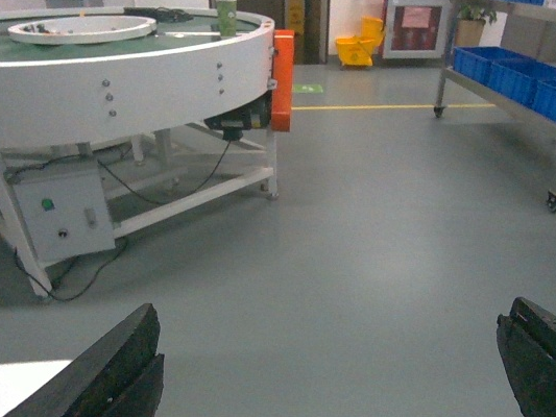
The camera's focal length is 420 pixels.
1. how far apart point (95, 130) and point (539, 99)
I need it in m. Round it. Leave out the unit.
2.2
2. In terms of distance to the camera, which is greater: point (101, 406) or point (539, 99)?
point (539, 99)
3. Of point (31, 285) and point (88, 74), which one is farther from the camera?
point (31, 285)
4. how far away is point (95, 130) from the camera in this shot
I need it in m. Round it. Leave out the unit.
1.3
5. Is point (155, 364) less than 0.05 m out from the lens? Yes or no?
no
